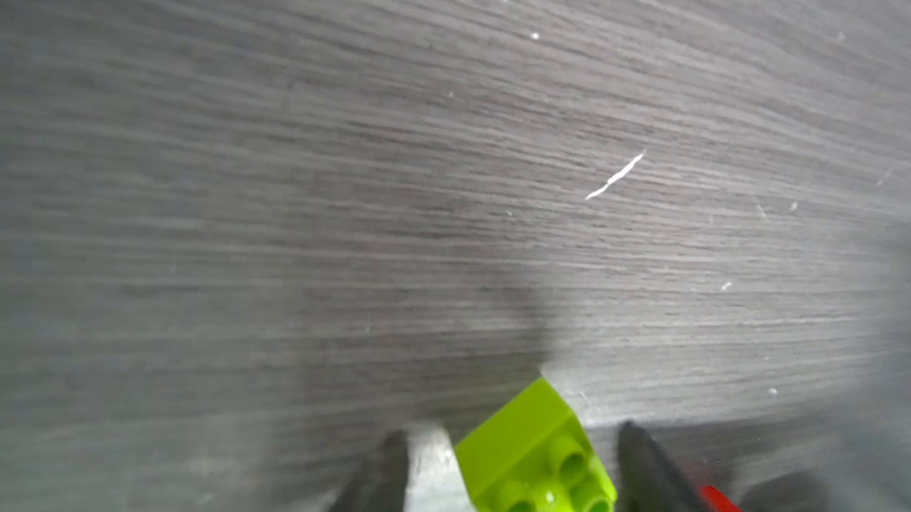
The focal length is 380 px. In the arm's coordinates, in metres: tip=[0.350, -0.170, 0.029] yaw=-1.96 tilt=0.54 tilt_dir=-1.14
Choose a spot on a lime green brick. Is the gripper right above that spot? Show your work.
Lime green brick: at (536, 492)
Spot straight below the gripper: (492, 425)
Gap right in the picture: about 0.004 m
Gap up in the picture: about -0.007 m
Picture right, in the arm's axes = (cos(yaw), sin(yaw)) = (cos(-1.96), sin(-1.96)) = (-0.379, -0.925)
Picture up, in the arm's axes = (-sin(yaw), cos(yaw)) = (0.925, -0.379)
Move = gap right * picture right + gap up * picture up = 0.004 * (-0.379, -0.925) + (-0.007) * (0.925, -0.379) = (-0.008, -0.001) m
New position = tip + move = (0.350, -0.170) + (-0.008, -0.001) = (0.342, -0.171) m
Length of the move = sqrt((-0.008)^2 + (-0.001)^2) = 0.008 m
Lined up (within 0.02 m)? 0.008 < 0.02, so yes
